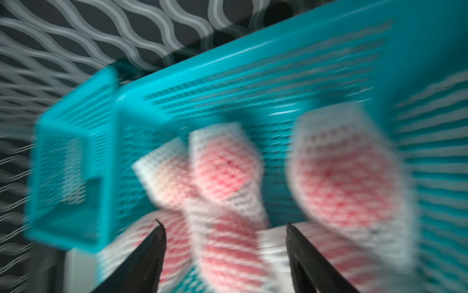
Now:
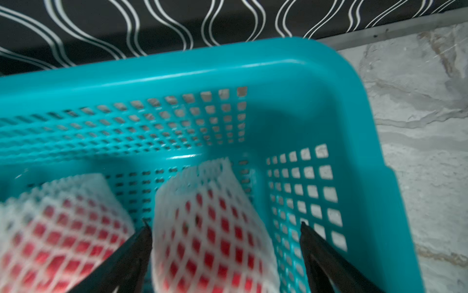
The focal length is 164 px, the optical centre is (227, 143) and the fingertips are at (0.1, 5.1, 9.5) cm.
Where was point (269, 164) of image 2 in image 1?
[397, 108]
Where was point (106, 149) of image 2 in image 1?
[241, 103]
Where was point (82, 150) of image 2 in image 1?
[222, 106]
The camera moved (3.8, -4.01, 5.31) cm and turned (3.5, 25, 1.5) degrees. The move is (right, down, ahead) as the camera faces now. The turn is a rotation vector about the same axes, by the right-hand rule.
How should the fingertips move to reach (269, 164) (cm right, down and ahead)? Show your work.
Match in image 1: (397, 108)
Lens distortion: small, but non-square pixels can throw off triangulation
Estimated depth ~ 15.3 cm
Right of the camera = (x - centre x) * depth / focal length = (269 - 227) * 15.3 / 164 = 3.9 cm
Down from the camera = (y - centre y) * depth / focal length = (164 - 143) * 15.3 / 164 = 2.0 cm
From the fingertips = (right, down, depth) - fingertips = (3.9, 2.0, 15.3) - (0.1, 5.1, 9.5) = (3.8, -3.1, 5.8) cm
Between the fingers? no
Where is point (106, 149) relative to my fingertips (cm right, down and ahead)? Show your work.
Match in image 1: (241, 103)
Lens distortion: small
Corrected for the turn = (241, 103) rotated by (-3.5, -25, -1.5) degrees = (166, 112)
Parallax in x = 166 - 106 = 60 px
Pixels from centre = 166 - 227 = -61 px
Depth = (focal length * move right - pixels from centre * move ahead) / parallax = (164 * 3.8 - (-61) * 5.31) / 60 = (623.2 - (-323.91)) / 60 = 947.11 / 60 = 15.8 cm
Right of the camera = (x - centre x) * depth / focal length = (106 - 227) * 15.8 / 164 = -11.7 cm
Down from the camera = (y - centre y) * depth / focal length = (149 - 143) * 15.8 / 164 = 0.6 cm
From the fingertips = (right, down, depth) - fingertips = (-11.7, 0.6, 15.8) - (0.1, 5.1, 9.5) = (-11.8, -4.5, 6.3) cm
Between the fingers? no
